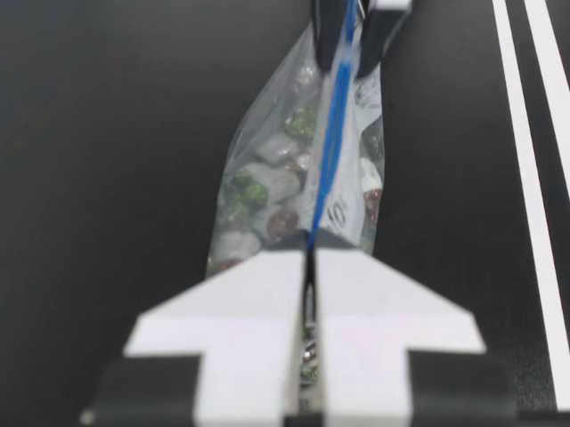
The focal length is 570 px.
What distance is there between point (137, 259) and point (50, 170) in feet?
0.24

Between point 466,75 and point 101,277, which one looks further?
point 466,75

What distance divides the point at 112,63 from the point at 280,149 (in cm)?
13.9

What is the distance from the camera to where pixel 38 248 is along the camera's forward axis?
0.27 meters

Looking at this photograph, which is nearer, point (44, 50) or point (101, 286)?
point (101, 286)

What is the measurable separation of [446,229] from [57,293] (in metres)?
0.19

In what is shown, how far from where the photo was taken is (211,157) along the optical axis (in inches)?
12.29

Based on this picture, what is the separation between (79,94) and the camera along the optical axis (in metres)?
0.33

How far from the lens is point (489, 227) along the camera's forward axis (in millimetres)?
304

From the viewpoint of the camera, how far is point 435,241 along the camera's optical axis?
11.62 inches

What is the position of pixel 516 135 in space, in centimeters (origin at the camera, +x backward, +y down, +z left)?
(-34.8, -4.6, -13.1)

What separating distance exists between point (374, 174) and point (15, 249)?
0.17 metres

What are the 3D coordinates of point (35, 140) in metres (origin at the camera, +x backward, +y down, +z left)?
(-0.307, -0.038, 0.145)

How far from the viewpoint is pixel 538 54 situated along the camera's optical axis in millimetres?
398

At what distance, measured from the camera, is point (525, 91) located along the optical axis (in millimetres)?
373

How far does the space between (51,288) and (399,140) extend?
203mm

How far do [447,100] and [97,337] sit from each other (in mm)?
247

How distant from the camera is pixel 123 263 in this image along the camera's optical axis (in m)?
0.27

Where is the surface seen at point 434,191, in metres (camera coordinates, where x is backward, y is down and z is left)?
(-0.315, -0.010, -0.073)

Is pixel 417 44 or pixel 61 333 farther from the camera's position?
pixel 417 44

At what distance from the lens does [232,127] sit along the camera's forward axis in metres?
0.33
